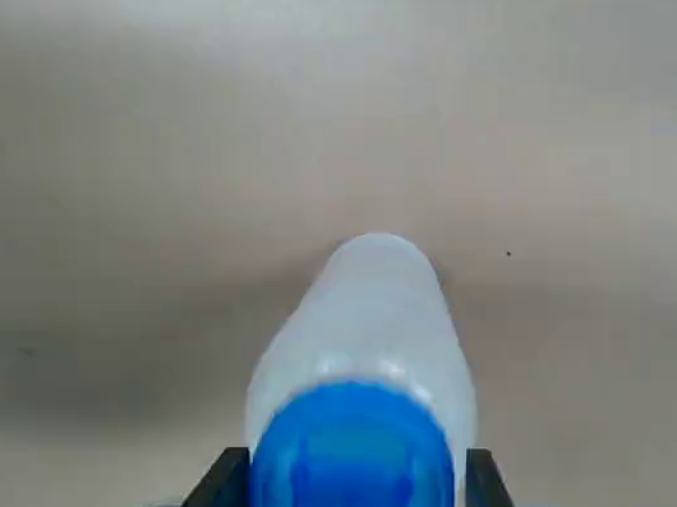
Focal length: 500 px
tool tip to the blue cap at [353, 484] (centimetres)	4
